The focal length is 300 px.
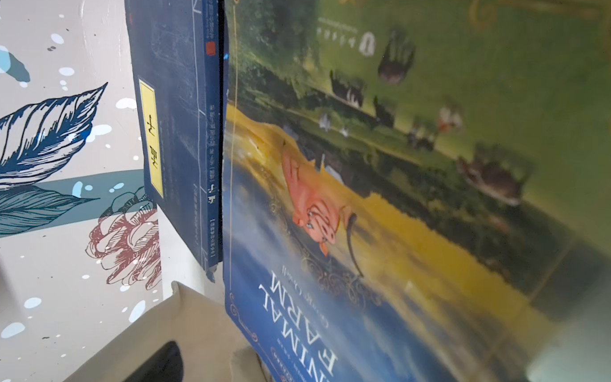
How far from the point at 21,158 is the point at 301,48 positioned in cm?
52.5

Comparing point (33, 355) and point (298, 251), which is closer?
point (298, 251)

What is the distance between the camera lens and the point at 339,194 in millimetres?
109

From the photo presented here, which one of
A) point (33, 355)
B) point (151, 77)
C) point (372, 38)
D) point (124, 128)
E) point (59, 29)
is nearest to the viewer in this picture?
point (372, 38)

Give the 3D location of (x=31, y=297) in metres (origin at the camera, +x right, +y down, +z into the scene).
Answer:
(-0.486, 0.176, 0.571)

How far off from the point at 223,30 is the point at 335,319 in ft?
0.48

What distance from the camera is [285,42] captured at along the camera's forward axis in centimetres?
11.3

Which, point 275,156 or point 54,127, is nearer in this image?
point 275,156

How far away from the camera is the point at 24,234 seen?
508mm

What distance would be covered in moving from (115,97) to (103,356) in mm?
362

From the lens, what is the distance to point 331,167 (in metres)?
0.11

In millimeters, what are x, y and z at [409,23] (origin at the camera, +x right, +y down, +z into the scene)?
(27, -41, 75)

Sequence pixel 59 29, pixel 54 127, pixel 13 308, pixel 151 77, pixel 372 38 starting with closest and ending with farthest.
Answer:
pixel 372 38, pixel 151 77, pixel 59 29, pixel 54 127, pixel 13 308

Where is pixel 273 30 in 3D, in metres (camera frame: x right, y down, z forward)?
(-0.012, -0.059, 0.118)

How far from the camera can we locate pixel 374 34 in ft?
0.28

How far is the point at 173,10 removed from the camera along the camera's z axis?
17.5 centimetres

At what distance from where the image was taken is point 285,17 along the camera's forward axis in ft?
0.36

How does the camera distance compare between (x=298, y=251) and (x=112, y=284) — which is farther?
(x=112, y=284)

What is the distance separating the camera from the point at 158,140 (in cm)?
25.2

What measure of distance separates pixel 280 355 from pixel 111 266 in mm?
589

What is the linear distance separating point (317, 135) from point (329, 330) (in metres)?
0.08

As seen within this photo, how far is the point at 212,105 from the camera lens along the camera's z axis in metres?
0.18

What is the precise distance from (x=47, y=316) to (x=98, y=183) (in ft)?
0.95
